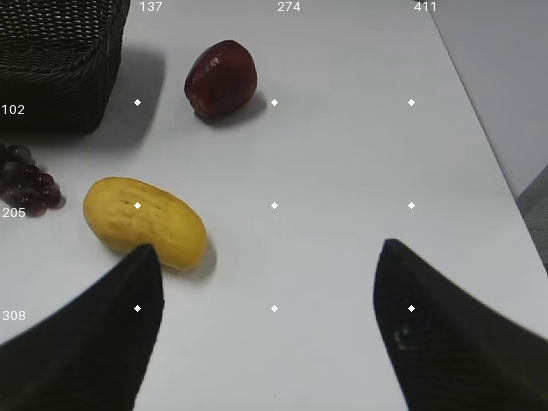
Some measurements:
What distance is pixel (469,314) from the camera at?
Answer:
About 8.3 cm
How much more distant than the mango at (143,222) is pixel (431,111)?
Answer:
About 17.4 cm
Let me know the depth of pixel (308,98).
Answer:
About 52.0 cm
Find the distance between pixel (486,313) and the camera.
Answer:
About 8.3 cm
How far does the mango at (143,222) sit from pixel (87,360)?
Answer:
About 27.9 cm
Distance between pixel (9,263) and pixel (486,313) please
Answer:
About 39.7 cm
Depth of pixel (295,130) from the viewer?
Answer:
About 48.5 cm
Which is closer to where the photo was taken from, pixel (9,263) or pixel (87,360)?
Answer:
Pixel (87,360)
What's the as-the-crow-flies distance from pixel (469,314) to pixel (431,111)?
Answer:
About 47.4 cm
